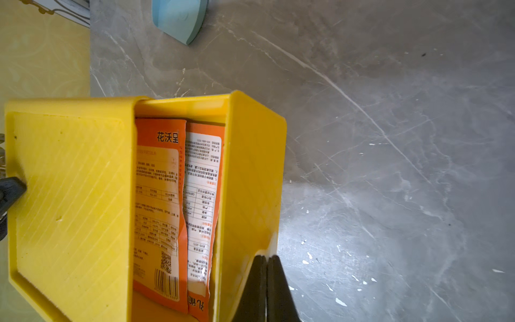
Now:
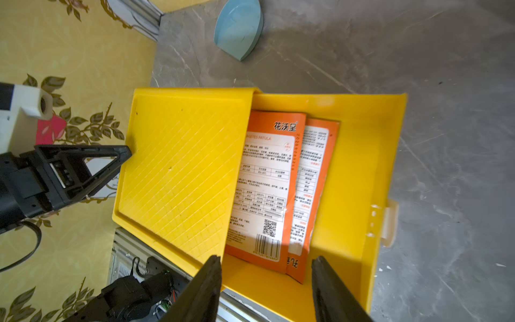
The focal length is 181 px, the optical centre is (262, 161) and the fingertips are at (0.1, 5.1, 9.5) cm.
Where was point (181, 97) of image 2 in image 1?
[58, 113]
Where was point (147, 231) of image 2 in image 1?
[46, 302]
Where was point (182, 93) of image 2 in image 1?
[60, 108]
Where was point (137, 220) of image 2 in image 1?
[37, 285]
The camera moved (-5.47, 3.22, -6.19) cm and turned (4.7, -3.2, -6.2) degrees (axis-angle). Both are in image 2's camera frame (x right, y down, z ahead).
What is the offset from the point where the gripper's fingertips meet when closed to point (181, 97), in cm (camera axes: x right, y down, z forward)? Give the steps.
Same point in image 1: (58, 113)
Lens distortion: small
Without the rotation = (58, 113) rotated by (-4.7, 3.2, 6.2) degrees = (89, 111)
Parallax in x = 89 - 181 = -92 px
Pixels from centre = 89 - 262 = -173 px
Depth = (focal length × move right - pixels from centre × move ahead) / parallax = (181 × (-5.47) - (-173) × (-6.19)) / (-92) = (-990.07 - 1070.87) / (-92) = -2060.94 / (-92) = 22.4 cm
Right of the camera ≈ -10.0 cm
Down from the camera ≈ -7.5 cm
Offset = (right, down, depth) - fingertips = (-10.0, -7.5, 22.4) - (0.1, 5.1, 9.5) = (-10.1, -12.6, 12.9) cm
If I closed now, would that point be between the fingertips? no
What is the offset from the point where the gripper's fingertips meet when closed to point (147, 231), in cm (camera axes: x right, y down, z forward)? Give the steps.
Same point in image 1: (46, 302)
Lens distortion: small
Without the rotation = (46, 302) rotated by (-4.7, 3.2, 6.2) degrees = (43, 293)
Parallax in x = 43 - 147 = -104 px
Pixels from centre = 43 - 262 = -219 px
Depth = (focal length × move right - pixels from centre × move ahead) / parallax = (181 × (-5.47) - (-219) × (-6.19)) / (-104) = (-990.07 - 1355.61) / (-104) = -2345.68 / (-104) = 22.6 cm
Right of the camera ≈ -14.4 cm
Down from the camera ≈ 8.2 cm
Offset = (right, down, depth) - fingertips = (-14.4, 8.2, 22.6) - (0.1, 5.1, 9.5) = (-14.5, 3.1, 13.1) cm
If I closed now, would that point be between the fingertips? no
